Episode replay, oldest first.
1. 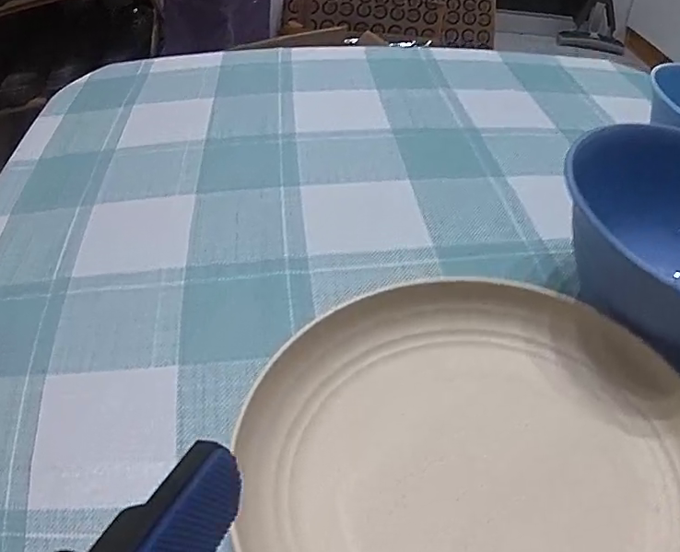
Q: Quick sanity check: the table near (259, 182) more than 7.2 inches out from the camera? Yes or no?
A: yes
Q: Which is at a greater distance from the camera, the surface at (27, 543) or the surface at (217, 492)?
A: It would be the surface at (27, 543).
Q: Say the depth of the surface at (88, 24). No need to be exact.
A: I'd estimate 41 inches.
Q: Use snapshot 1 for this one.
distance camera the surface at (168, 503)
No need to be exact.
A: About 4 inches.
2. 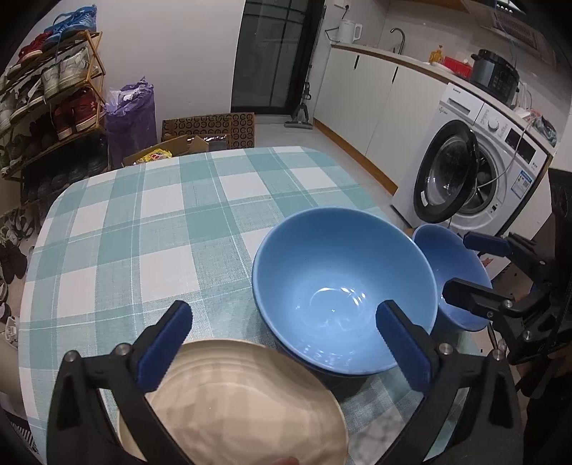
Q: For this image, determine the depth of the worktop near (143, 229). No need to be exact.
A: It's 11 inches away.
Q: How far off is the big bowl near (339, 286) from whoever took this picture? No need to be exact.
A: 10 inches from the camera.
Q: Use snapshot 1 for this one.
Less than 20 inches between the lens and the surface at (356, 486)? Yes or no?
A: yes
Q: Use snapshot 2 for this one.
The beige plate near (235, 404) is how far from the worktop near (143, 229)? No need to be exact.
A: About 11 inches apart.
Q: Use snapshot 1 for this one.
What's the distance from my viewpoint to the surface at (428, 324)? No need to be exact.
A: It's 10 inches away.
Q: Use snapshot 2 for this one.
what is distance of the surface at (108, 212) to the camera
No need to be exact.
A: It's roughly 11 inches from the lens.
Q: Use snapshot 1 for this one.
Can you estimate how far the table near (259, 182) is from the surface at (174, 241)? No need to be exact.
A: Around 3 inches, point to point.
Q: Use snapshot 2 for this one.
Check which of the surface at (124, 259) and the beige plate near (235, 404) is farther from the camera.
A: The surface at (124, 259), it's more distant.
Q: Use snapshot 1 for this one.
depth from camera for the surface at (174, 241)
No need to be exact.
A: The surface at (174, 241) sits about 14 inches away.
